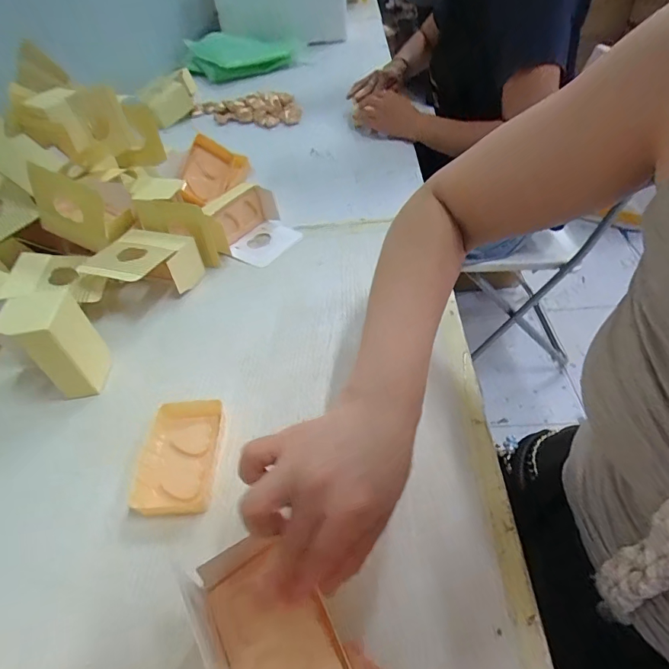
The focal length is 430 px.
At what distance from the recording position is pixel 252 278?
563 mm

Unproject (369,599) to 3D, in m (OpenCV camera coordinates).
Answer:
(0.024, 0.176, 0.283)

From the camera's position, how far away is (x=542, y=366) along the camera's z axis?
4.236ft

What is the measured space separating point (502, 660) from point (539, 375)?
3.725 ft

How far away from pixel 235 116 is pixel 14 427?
0.864 metres

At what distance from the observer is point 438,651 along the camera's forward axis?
0.264m

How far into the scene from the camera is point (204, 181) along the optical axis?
643 mm

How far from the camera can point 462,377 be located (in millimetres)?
412

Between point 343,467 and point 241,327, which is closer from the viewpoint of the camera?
point 343,467

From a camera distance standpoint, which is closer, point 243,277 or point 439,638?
point 439,638

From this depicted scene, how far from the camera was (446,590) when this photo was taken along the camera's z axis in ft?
0.947

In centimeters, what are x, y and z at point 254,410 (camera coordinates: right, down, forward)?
(-7.7, 7.3, 40.9)

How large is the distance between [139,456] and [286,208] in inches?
18.31

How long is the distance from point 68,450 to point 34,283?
0.787 feet

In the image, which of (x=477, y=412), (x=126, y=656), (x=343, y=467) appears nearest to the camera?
(x=343, y=467)

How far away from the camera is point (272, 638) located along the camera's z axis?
0.839 ft

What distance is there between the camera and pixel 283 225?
0.659 metres

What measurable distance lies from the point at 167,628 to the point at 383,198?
0.632 m

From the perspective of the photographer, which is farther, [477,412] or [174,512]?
[477,412]

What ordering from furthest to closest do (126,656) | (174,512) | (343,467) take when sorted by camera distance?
(174,512)
(126,656)
(343,467)

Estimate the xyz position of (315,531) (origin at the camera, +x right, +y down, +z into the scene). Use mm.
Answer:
(-11, 113, 245)

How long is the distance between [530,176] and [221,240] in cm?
43.5

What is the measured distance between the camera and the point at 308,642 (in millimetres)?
253
